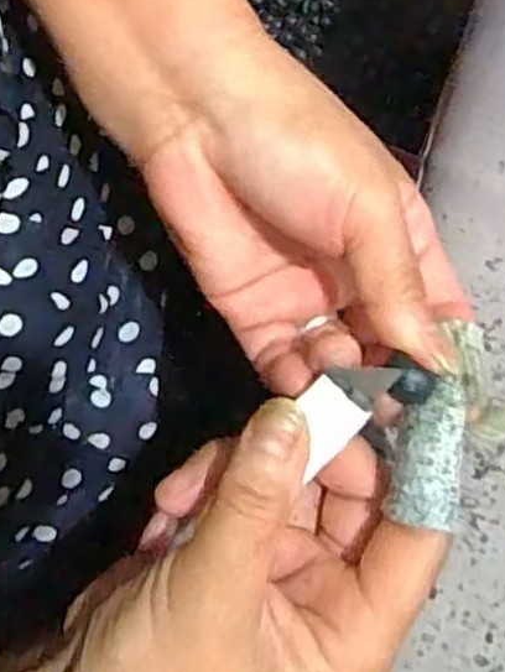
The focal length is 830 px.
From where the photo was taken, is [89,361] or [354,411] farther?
[89,361]

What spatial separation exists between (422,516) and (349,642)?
0.127 feet

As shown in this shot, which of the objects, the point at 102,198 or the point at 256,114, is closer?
the point at 256,114

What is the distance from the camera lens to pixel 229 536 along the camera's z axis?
9.24 inches

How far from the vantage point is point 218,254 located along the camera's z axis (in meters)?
0.260

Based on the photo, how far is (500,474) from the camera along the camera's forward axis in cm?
30.5

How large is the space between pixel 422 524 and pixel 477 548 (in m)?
0.071

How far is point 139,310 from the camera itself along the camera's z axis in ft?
1.156

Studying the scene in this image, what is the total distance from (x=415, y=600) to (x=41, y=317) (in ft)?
0.497

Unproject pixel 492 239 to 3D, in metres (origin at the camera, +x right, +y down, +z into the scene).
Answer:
(0.090, -0.037, 0.310)

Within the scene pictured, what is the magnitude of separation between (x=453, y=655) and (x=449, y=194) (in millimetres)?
160

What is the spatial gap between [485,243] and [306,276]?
0.078 metres

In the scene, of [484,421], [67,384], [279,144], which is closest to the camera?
[279,144]

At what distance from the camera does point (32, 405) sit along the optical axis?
308 millimetres

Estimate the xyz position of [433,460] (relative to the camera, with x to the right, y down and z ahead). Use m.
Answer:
(0.052, 0.034, 0.245)

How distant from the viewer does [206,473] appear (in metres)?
0.264

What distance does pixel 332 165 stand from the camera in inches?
9.22

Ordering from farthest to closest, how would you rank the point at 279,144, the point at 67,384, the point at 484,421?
the point at 67,384 → the point at 484,421 → the point at 279,144

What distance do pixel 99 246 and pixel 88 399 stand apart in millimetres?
60

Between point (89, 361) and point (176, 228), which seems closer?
point (176, 228)

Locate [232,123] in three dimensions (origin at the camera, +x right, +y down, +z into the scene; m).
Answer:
(-0.006, -0.062, 0.236)

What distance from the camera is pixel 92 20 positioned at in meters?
0.253

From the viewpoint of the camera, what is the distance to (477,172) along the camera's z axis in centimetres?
31.3
